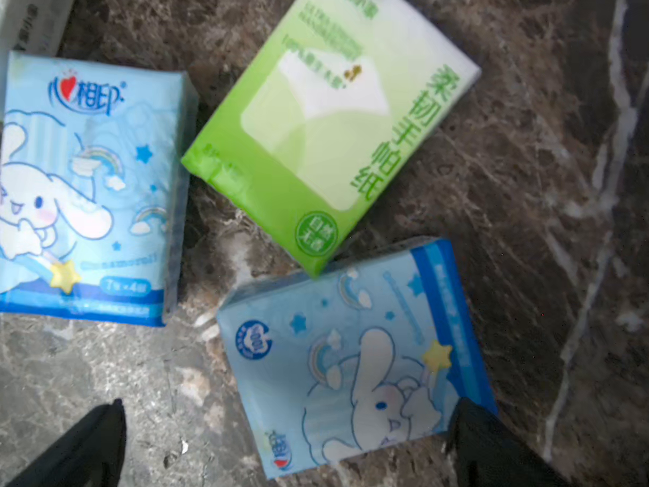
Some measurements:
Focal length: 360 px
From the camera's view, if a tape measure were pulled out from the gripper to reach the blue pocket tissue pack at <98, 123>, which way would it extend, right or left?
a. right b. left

b

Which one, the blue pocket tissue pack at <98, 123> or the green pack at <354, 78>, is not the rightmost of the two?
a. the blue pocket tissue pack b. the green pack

a

